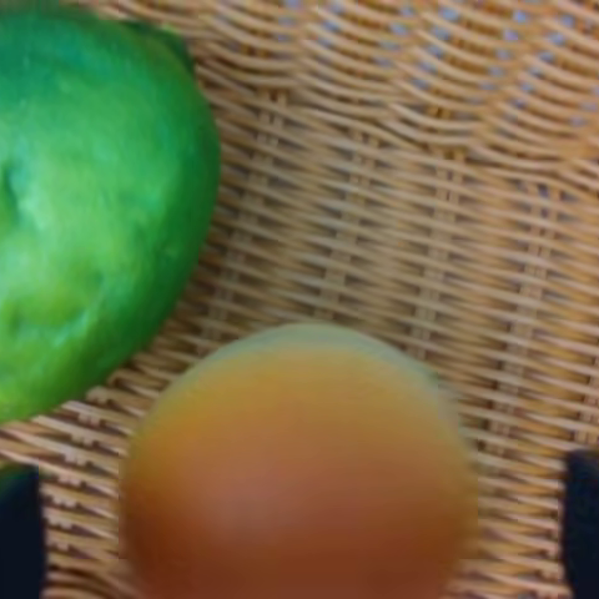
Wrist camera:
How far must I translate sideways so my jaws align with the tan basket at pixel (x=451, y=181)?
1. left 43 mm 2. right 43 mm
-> 2
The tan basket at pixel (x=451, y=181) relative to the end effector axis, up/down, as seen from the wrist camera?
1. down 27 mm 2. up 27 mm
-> 2
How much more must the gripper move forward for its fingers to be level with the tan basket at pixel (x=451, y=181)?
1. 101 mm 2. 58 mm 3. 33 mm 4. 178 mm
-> 1
